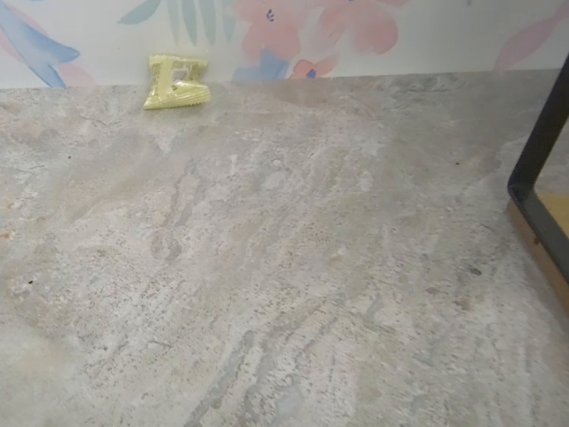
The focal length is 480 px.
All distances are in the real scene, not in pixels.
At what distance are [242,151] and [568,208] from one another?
184mm

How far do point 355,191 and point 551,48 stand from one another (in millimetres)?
292

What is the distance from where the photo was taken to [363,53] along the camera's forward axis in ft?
1.61

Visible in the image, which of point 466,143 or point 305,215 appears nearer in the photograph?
point 305,215

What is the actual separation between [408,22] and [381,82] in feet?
0.21

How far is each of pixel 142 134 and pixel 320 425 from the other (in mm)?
240

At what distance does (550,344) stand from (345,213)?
0.11 m

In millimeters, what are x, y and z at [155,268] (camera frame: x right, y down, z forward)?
(-71, 30, 263)

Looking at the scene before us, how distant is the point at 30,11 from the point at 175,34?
0.444 ft

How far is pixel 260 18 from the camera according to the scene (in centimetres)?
44.9

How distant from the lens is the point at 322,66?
1.598 feet

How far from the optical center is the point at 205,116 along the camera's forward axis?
39.2 centimetres

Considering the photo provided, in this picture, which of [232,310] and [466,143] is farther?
[466,143]

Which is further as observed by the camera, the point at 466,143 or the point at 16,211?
the point at 466,143

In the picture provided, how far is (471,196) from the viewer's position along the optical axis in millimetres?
346

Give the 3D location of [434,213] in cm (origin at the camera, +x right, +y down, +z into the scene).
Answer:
(8.1, 0.1, 32.8)

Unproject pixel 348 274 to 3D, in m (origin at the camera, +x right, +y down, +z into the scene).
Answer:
(0.030, 0.031, 0.281)

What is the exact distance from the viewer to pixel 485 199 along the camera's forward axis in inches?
13.56

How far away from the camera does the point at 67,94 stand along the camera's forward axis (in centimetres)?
40.0

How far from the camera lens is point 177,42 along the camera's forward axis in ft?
1.45

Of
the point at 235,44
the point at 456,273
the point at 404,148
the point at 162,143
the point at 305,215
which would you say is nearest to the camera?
the point at 456,273

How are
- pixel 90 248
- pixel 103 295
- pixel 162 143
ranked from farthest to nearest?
1. pixel 162 143
2. pixel 90 248
3. pixel 103 295

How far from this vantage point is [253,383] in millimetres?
221
